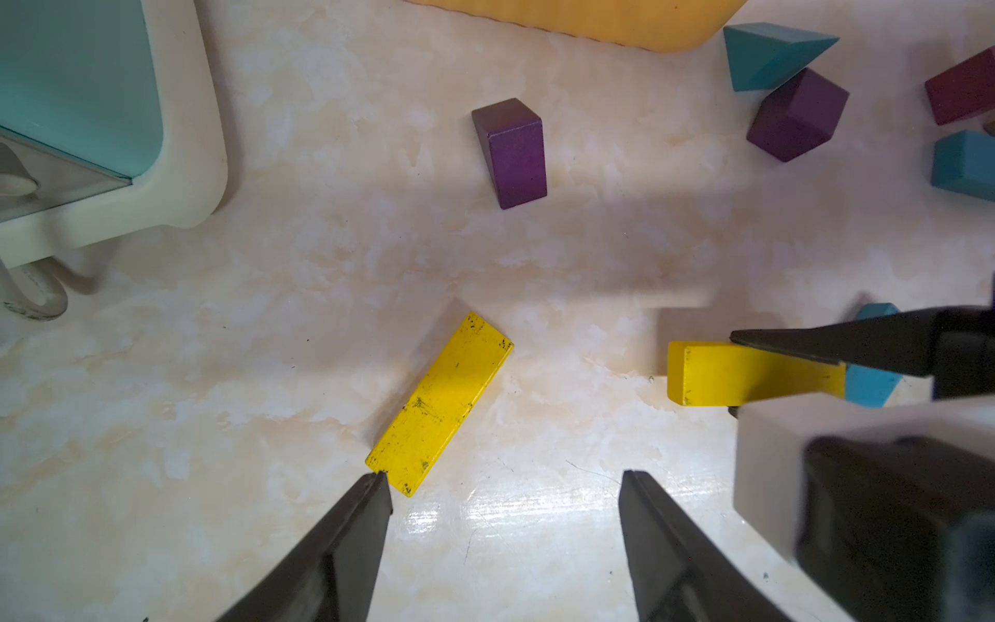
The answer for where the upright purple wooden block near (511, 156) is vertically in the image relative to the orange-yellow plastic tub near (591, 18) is down.
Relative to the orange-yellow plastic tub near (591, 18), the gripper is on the left.
